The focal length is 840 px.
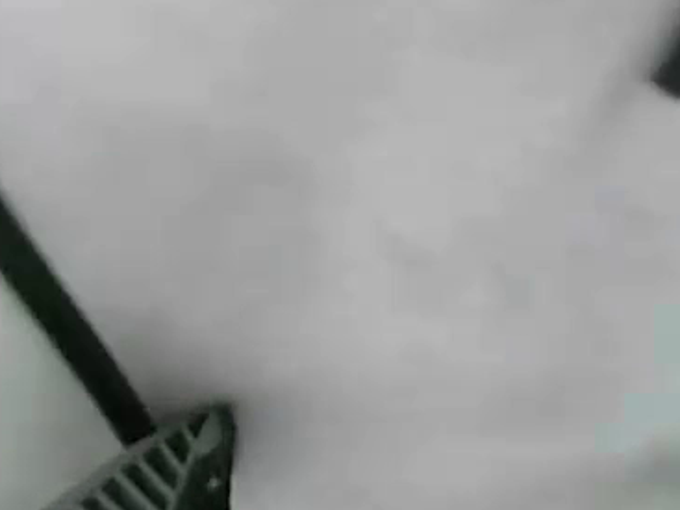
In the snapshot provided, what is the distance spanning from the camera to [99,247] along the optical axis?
0.114 meters

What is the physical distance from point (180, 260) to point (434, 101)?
4.1 centimetres

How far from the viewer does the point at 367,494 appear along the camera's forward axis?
16.5 centimetres

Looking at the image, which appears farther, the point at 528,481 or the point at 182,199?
the point at 528,481

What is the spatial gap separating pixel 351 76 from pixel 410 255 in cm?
3.2

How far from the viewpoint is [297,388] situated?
14.2 cm

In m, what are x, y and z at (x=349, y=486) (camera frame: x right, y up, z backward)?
(0.002, -0.044, -0.162)

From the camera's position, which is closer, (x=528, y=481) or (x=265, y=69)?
(x=265, y=69)

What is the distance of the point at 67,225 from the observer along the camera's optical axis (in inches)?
4.36

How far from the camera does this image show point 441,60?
0.109 meters

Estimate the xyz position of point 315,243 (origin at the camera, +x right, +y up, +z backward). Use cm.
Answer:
(-0.3, 0.2, -12.3)

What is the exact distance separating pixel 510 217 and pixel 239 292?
1.64 inches

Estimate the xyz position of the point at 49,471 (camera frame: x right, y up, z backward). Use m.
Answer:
(-0.050, -0.037, -0.140)

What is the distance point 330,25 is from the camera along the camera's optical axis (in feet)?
0.336

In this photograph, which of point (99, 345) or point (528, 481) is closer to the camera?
point (99, 345)

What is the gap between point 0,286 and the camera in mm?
114

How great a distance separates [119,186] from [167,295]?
0.067ft

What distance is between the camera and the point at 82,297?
0.119 metres

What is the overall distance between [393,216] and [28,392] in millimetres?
62

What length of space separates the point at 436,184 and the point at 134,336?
5.0 centimetres

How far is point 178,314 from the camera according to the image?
0.125 meters
